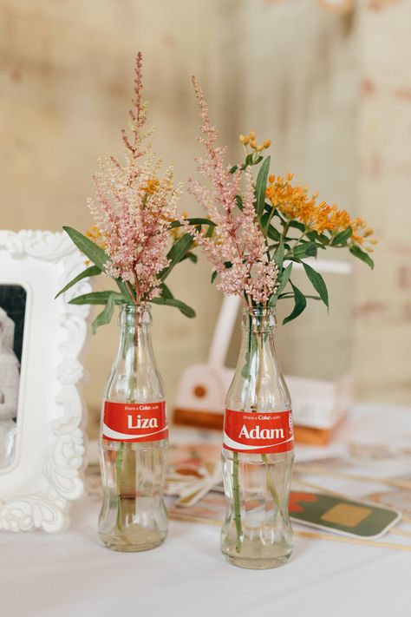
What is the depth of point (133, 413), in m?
0.69
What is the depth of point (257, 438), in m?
0.65
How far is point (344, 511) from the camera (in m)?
0.79
